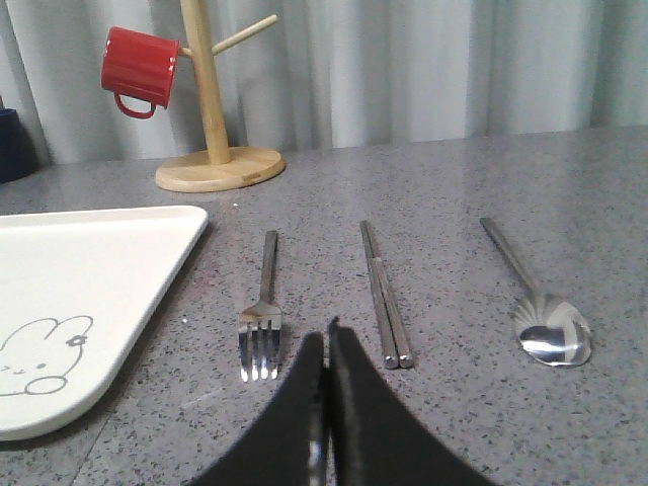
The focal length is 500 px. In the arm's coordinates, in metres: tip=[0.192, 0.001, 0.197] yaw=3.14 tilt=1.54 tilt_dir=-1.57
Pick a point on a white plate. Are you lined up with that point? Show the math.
White plate: at (86, 275)
Going straight down, the gripper lands: below the image
Offset right in the image ~ -0.186 m
Offset up in the image ~ 0.234 m
Image right, in the arm's axes = (cos(yaw), sin(yaw)) = (cos(3.14), sin(3.14)) = (-1.000, 0.002)
Image up, in the arm's axes = (-sin(yaw), cos(yaw)) = (-0.002, -1.000)
Move = offset right * image right + offset up * image up = -0.186 * (-1.000, 0.002) + 0.234 * (-0.002, -1.000) = (0.186, -0.234) m
New position = tip + move = (0.192, 0.001) + (0.186, -0.234) = (0.378, -0.233) m
Distance to move = sqrt(0.186**2 + (-0.234)**2) = 0.299 m
Lined up (within 0.02 m)? 0.299 >= 0.02, so no
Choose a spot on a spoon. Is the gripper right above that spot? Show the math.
Spoon: at (552, 331)
Going straight down, the gripper lands: below the image
Offset right in the image ~ 0.108 m
Offset up in the image ~ 0.126 m
Image right, in the arm's axes = (cos(yaw), sin(yaw)) = (cos(3.14), sin(3.14)) = (-1.000, 0.002)
Image up, in the arm's axes = (-sin(yaw), cos(yaw)) = (-0.002, -1.000)
Move = offset right * image right + offset up * image up = 0.108 * (-1.000, 0.002) + 0.126 * (-0.002, -1.000) = (-0.108, -0.126) m
New position = tip + move = (0.192, 0.001) + (-0.108, -0.126) = (0.084, -0.125) m
Distance to move = sqrt((-0.108)**2 + (-0.126)**2) = 0.166 m
Lined up (within 0.02 m)? 0.166 >= 0.02, so no
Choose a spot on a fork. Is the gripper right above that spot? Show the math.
Fork: at (259, 321)
Going straight down, the gripper lands: below the image
Offset right in the image ~ -0.045 m
Offset up in the image ~ 0.139 m
Image right, in the arm's axes = (cos(yaw), sin(yaw)) = (cos(3.14), sin(3.14)) = (-1.000, 0.002)
Image up, in the arm's axes = (-sin(yaw), cos(yaw)) = (-0.002, -1.000)
Move = offset right * image right + offset up * image up = -0.045 * (-1.000, 0.002) + 0.139 * (-0.002, -1.000) = (0.045, -0.139) m
New position = tip + move = (0.192, 0.001) + (0.045, -0.139) = (0.237, -0.138) m
Distance to move = sqrt(0.045**2 + (-0.139)**2) = 0.146 m
Lined up (within 0.02 m)? 0.146 >= 0.02, so no
